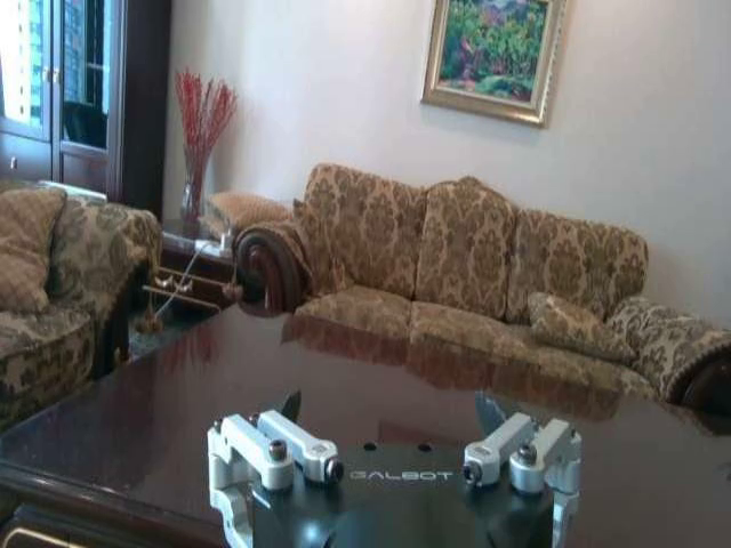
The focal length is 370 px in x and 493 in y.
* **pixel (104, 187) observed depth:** 235.2 cm
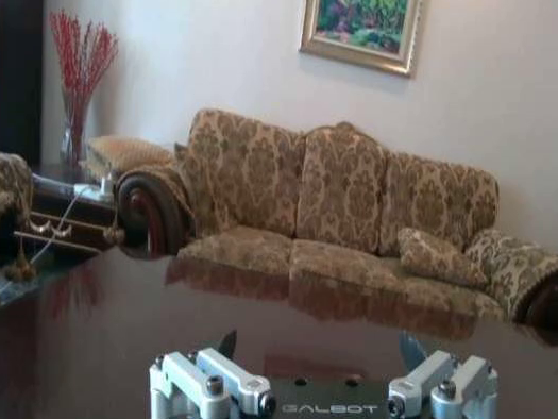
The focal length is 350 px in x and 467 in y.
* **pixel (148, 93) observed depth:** 257.9 cm
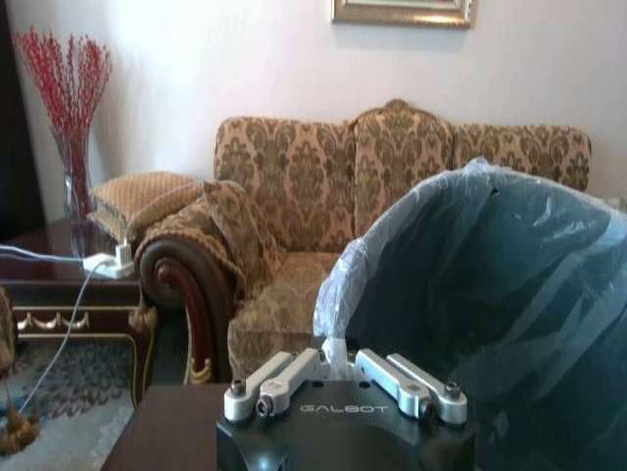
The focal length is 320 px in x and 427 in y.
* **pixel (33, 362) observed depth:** 164.8 cm
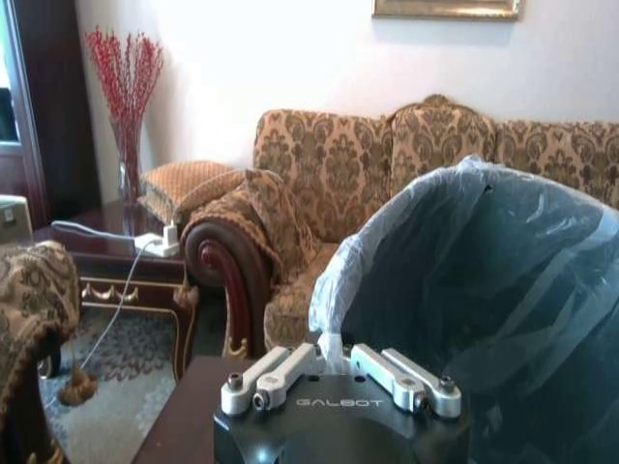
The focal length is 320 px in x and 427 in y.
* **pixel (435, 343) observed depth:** 28.3 cm
